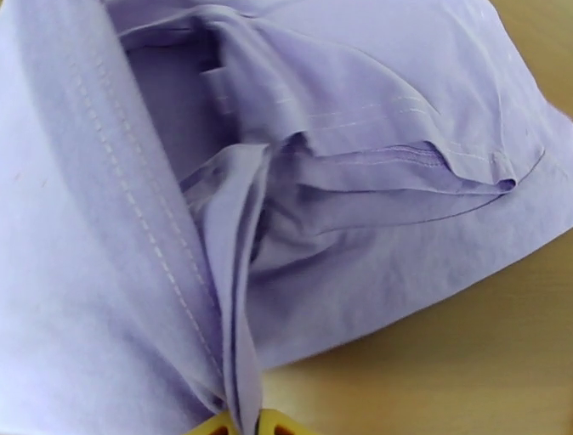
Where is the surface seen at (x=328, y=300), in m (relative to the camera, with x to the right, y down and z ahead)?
(0.019, 0.036, 0.155)

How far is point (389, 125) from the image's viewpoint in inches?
6.29

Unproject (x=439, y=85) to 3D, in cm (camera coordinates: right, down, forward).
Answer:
(8.7, -7.4, 17.5)

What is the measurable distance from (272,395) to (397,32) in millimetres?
203

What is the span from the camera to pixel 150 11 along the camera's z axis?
0.17 metres

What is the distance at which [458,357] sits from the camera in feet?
0.52

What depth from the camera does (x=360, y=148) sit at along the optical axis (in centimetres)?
15.9

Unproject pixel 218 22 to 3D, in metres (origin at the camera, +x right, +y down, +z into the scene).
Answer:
(-0.031, -0.095, 0.152)

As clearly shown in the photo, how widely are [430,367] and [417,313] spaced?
3.0 cm

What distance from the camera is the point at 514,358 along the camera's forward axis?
162mm

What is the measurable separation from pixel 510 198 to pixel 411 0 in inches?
5.29

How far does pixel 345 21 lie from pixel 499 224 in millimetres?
139

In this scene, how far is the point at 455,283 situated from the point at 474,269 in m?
0.01

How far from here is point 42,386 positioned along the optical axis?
132mm

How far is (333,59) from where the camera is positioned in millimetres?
162

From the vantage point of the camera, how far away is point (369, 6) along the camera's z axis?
0.587 feet

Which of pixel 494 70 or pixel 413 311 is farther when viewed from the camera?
pixel 494 70

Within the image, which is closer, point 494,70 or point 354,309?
point 354,309

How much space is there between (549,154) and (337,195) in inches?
6.21

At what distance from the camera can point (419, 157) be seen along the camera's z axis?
0.535 feet
